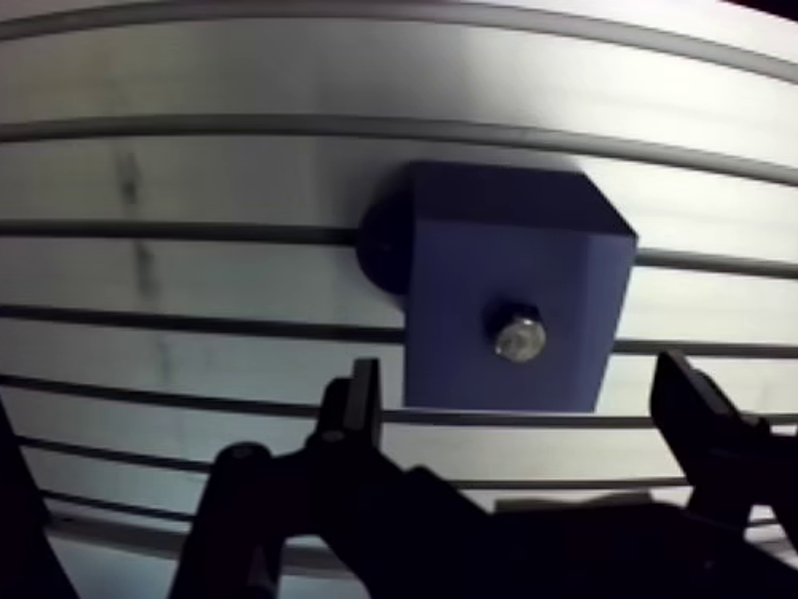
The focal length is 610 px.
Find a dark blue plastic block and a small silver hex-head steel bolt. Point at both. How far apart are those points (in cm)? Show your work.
Dark blue plastic block: pixel (481, 239), depth ≈ 19.3 cm
Small silver hex-head steel bolt: pixel (518, 338), depth ≈ 20.3 cm
Gap in the image plane ≈ 3.5 cm
Depth gap = 20.3 - 19.3 = 1.0 cm
Distance = √(gap in the image plane² + depth gap²) = √(3.5² + 1.0²) = 3.6 cm
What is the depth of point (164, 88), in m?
0.232
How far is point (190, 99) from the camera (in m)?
0.235
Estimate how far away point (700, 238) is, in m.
0.266
